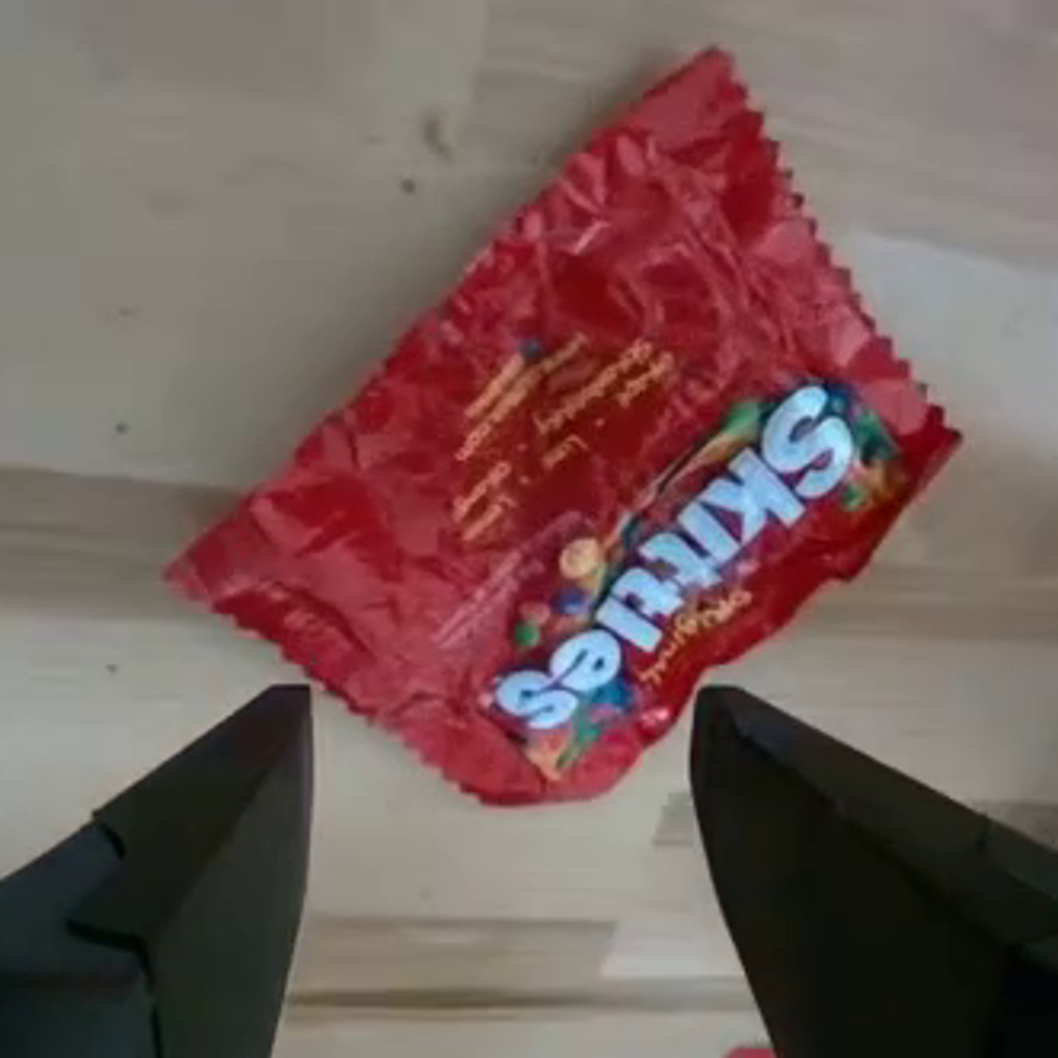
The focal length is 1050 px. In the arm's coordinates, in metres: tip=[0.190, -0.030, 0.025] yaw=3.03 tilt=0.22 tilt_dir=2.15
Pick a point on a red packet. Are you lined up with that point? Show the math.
Red packet: at (573, 583)
Where the gripper would land: (487, 613)
Offset right in the image ~ 0.011 m
Offset up in the image ~ 0.003 m
Image right, in the arm's axes = (cos(yaw), sin(yaw)) = (cos(3.03), sin(3.03)) = (-0.994, 0.111)
Image up, in the arm's axes = (-sin(yaw), cos(yaw)) = (-0.111, -0.994)
Move = offset right * image right + offset up * image up = 0.011 * (-0.994, 0.111) + 0.003 * (-0.111, -0.994) = (-0.011, -0.002) m
Goal = tip + move = (0.190, -0.030) + (-0.011, -0.002) = (0.179, -0.032) m
Distance to move = sqrt((-0.011)**2 + (-0.002)**2) = 0.011 m
Lined up (within 0.02 m)? 0.011 < 0.02, so yes
